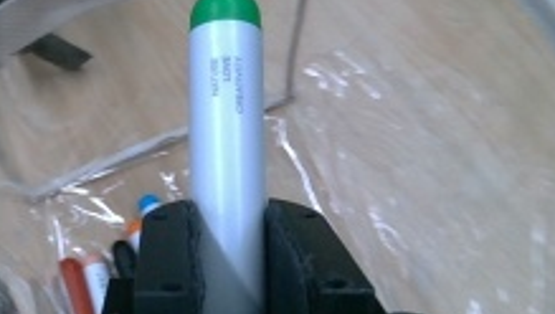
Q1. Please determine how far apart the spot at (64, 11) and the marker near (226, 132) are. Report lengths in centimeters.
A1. 17.8 cm

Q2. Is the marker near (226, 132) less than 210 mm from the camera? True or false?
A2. true

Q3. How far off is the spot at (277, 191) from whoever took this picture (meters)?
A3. 0.380 m

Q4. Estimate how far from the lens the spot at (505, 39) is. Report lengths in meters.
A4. 0.445 m

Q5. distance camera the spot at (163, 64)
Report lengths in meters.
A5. 0.418 m

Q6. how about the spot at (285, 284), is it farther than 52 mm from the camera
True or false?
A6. true

